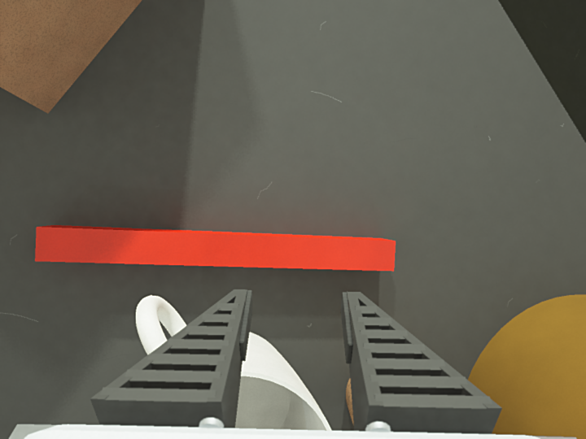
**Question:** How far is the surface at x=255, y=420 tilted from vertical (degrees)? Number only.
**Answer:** 90

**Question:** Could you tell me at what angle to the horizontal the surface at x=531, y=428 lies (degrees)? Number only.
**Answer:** 90

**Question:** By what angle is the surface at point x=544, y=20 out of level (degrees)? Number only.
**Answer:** 90

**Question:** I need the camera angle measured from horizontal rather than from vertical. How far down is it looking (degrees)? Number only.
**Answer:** 80

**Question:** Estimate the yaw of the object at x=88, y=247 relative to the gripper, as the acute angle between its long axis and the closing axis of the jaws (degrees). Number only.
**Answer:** 2

